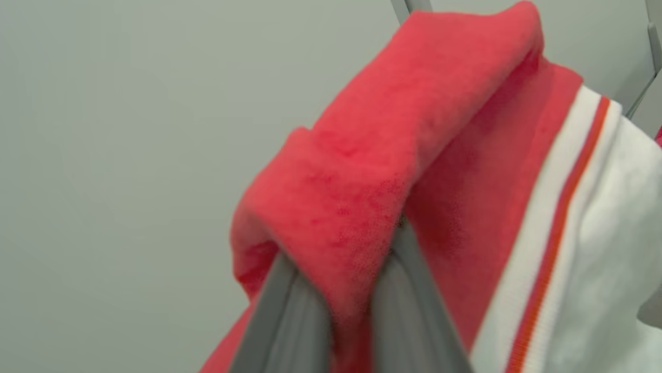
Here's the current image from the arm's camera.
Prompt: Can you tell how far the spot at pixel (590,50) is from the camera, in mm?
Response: Approximately 1035 mm.

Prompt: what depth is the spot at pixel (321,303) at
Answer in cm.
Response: Approximately 7.3 cm.

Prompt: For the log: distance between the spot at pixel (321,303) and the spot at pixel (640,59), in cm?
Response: Approximately 155.2 cm.

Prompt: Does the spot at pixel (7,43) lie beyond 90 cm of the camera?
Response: No.

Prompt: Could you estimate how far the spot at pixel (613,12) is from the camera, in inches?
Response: Approximately 43.3 in.

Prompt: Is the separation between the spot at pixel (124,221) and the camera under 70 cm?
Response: Yes.

